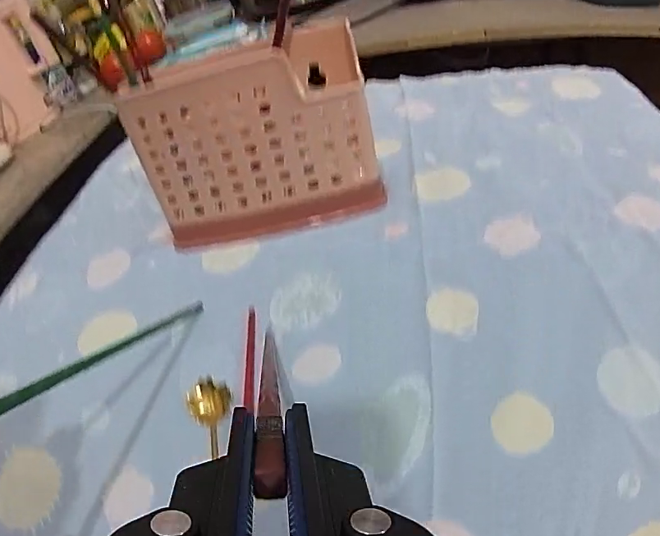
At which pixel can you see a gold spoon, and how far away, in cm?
[208, 400], 28.8 cm

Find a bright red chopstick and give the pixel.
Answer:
(249, 371)

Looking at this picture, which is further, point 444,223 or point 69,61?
point 69,61

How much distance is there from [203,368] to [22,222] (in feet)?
1.302

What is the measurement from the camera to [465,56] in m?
0.720

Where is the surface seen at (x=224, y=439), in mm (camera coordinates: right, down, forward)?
(-59, 98, 276)

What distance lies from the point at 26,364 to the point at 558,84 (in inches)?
24.56

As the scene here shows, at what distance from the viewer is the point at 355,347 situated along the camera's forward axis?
30.7 cm

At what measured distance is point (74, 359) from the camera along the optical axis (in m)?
0.352

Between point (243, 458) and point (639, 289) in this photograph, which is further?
point (639, 289)

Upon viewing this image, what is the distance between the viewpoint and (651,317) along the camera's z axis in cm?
26.7

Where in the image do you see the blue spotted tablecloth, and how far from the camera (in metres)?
(556, 322), 0.284 metres

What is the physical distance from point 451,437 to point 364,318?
102mm

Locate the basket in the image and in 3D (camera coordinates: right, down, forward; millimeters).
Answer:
[261, 149], at (-50, -89, 375)

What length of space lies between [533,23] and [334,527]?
0.767 metres

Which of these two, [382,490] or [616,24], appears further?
[616,24]

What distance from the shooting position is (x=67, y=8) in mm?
1084

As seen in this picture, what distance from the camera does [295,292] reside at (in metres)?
0.356

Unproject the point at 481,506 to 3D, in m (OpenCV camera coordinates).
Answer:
(0.074, 0.111, 0.215)

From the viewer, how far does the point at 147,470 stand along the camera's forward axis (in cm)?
26.9

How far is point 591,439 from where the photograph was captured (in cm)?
22.5
